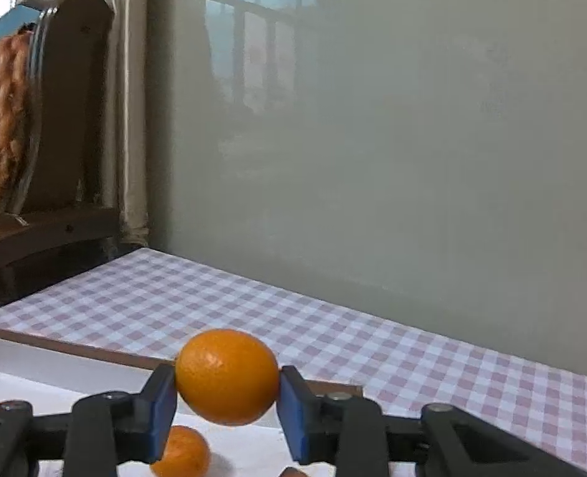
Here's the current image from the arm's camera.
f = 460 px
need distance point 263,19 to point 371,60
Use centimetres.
~15.9 cm
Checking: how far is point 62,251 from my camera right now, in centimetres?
~59.9 cm
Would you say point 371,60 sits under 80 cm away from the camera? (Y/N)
Y
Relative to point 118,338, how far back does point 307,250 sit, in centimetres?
~17.4 cm
